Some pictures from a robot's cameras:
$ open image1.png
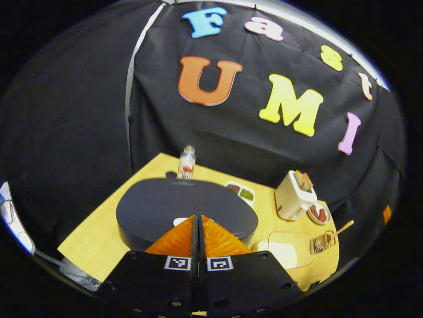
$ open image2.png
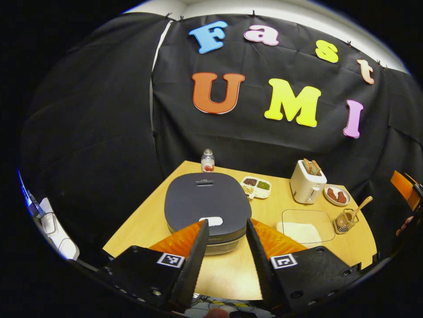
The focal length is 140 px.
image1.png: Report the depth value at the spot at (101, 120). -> Approximately 0.543 meters.
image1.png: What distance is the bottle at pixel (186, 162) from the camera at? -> The camera is 0.494 meters from the bottle at pixel (186, 162).
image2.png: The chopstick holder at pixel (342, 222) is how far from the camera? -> 0.297 meters, roughly.
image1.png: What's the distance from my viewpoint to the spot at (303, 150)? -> It's about 0.684 meters away.
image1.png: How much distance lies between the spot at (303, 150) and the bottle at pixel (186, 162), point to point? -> Approximately 0.651 meters.
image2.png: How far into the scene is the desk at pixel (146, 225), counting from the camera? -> Looks like 0.418 meters.
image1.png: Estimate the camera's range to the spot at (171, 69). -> I'd say 0.579 meters.
